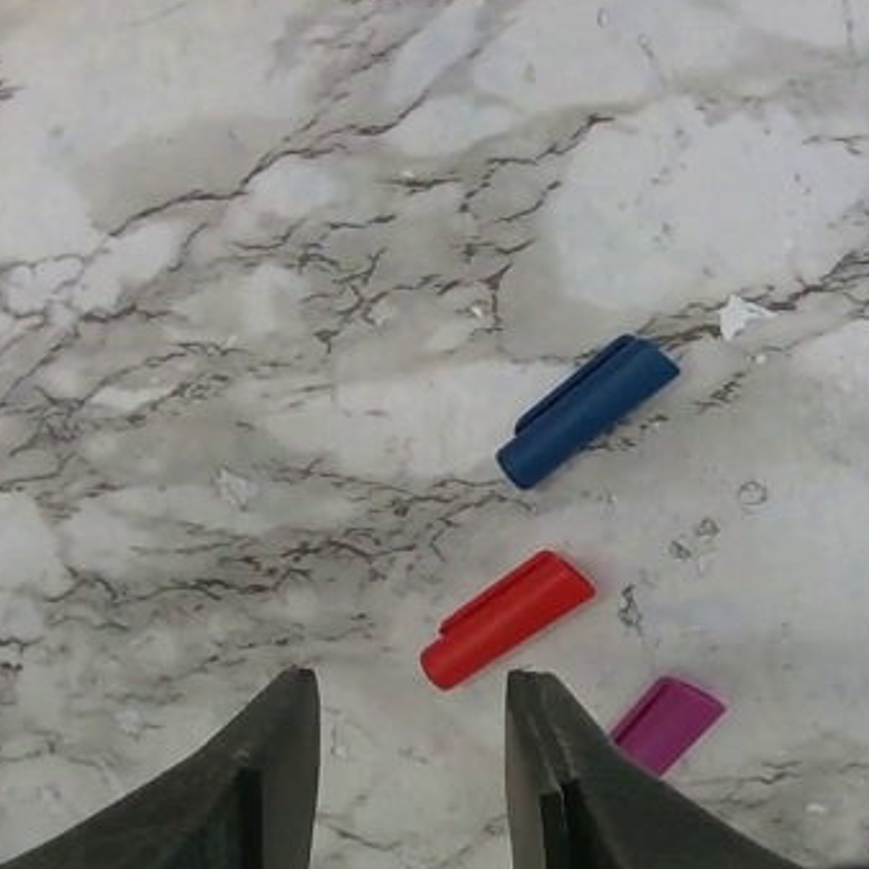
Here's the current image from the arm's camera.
<question>To slide the magenta cap near [672, 713] to the horizontal centre of the photo, which way should it move, left or right?
(A) left
(B) right</question>
<answer>A</answer>
<question>Taking x to grow rightward, would the offset dx = x_object - x_centre for the magenta cap near [672, 713] be positive or negative?
(A) negative
(B) positive</question>
<answer>B</answer>
